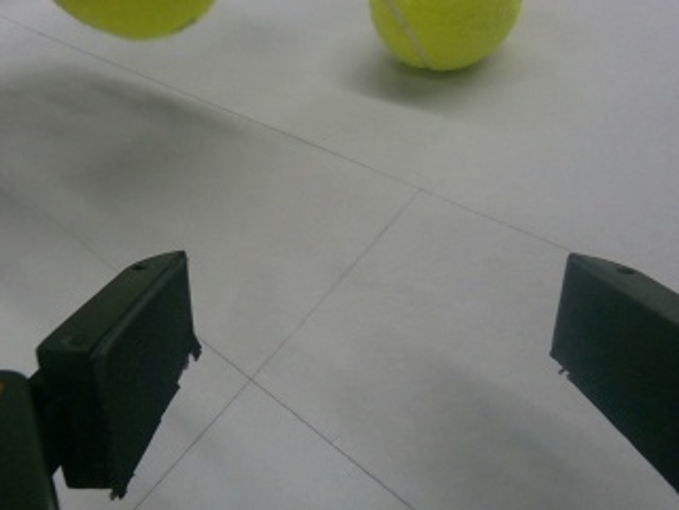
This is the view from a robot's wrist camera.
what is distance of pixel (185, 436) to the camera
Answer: About 0.13 m.
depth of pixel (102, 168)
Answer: About 0.21 m.
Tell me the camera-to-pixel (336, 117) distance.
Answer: About 0.21 m.
